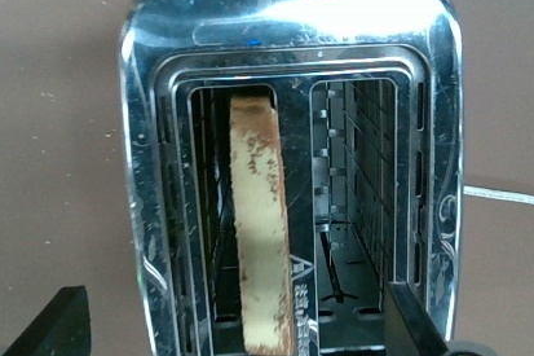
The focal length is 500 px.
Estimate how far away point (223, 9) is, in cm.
20.2
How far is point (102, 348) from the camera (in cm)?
44.5
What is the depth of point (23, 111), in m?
0.396
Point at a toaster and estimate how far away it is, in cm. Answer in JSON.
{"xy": [323, 43], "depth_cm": 20.6}
